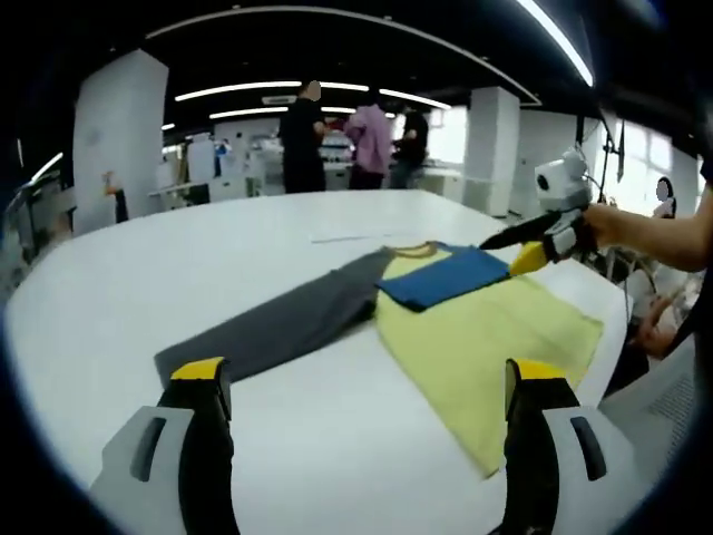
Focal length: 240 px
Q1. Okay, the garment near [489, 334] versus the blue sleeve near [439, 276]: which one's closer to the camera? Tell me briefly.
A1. The garment, by the look of it.

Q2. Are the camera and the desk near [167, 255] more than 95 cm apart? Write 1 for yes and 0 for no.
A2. 0

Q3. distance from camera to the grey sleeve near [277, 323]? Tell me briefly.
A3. About 28.2 cm from the camera.

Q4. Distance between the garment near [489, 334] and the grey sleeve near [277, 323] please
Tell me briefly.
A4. Close to 28.1 cm.

